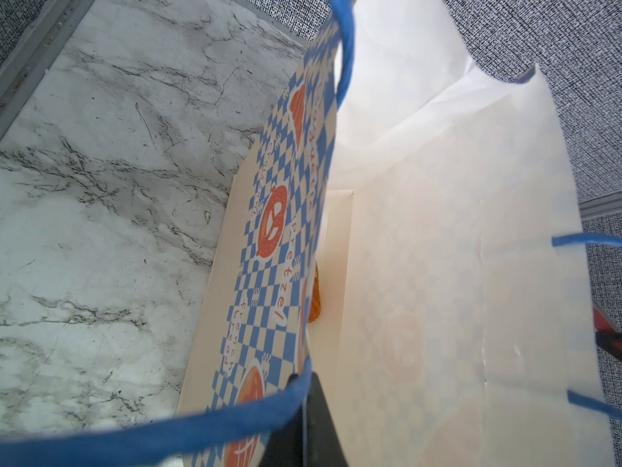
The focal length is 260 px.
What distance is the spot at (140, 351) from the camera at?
25.6 cm
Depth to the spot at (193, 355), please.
24.9 cm
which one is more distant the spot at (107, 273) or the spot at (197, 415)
The spot at (107, 273)
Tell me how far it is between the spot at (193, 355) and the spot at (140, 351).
6.1 cm
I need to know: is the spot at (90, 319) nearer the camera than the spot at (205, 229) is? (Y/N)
Y
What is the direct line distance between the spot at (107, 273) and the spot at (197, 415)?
25.4 cm
